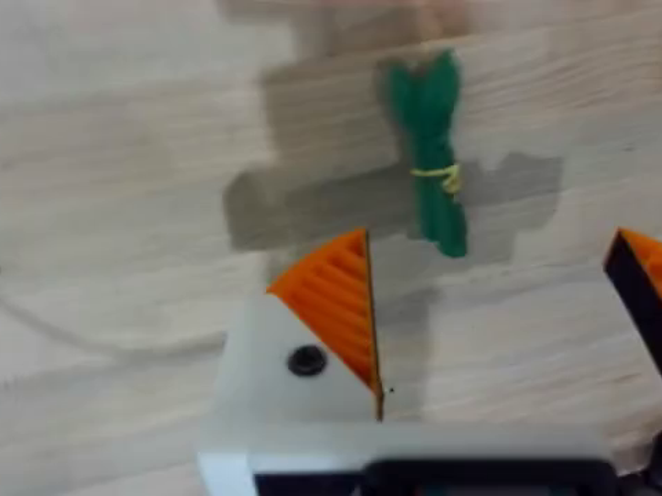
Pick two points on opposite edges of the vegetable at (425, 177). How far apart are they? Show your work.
Physical size ~ 9.4 cm
Edge pixels: (420, 61), (428, 240)
Size in the image = sqrt((428 - 420)**2 + (240 - 61)**2) = 179 px
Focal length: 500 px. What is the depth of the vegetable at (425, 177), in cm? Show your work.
Depth = focal length * physical size / size in the image = 500 * 9.4 / 179 = 26.3 cm
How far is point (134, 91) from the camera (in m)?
0.23
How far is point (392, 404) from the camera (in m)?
0.32
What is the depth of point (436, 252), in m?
0.29
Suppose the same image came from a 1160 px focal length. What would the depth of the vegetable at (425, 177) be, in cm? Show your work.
Depth = focal length * physical size / size in the image = 1160 * 9.4 / 179 = 60.9 cm
